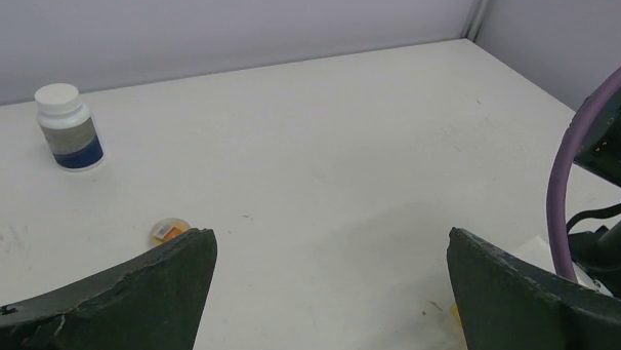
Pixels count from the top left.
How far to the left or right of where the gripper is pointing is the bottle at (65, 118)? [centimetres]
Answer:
left by 27.2 centimetres
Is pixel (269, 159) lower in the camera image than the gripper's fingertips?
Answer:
no
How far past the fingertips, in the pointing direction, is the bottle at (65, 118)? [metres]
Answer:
0.229 metres
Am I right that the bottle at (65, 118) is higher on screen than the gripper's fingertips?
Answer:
yes
